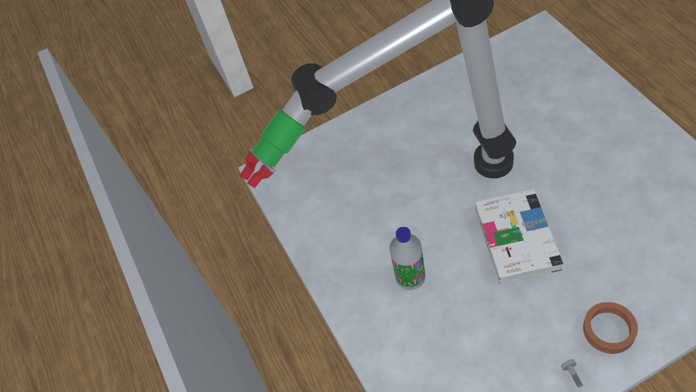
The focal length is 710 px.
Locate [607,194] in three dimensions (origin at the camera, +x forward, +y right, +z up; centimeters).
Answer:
(159.7, 58.5, 0.3)

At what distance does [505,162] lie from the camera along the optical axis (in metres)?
1.647

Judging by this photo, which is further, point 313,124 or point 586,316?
point 313,124

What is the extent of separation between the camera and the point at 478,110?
59.11 inches

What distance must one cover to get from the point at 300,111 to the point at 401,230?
30.9 cm

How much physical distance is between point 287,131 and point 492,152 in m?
0.486

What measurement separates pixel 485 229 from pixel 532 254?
0.376ft

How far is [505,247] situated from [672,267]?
34.2 centimetres

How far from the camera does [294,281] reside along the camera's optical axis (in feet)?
8.069

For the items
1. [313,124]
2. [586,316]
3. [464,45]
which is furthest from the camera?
[313,124]

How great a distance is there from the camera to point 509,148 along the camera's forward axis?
5.245 ft

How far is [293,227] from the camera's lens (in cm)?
167.7

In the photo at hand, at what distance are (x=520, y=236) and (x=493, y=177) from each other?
0.599ft

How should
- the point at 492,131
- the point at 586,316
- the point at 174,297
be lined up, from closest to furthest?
1. the point at 174,297
2. the point at 586,316
3. the point at 492,131

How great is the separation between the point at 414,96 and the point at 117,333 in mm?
1354

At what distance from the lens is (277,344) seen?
233.5cm

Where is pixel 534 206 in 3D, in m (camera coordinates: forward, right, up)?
(1.576, 0.413, -0.023)

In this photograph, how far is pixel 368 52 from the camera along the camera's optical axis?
131.8 cm

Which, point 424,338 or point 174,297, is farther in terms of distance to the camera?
point 424,338

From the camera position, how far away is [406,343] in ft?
4.828

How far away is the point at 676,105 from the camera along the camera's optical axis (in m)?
2.632

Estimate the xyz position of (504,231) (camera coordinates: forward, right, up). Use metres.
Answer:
(1.552, 0.343, -0.077)
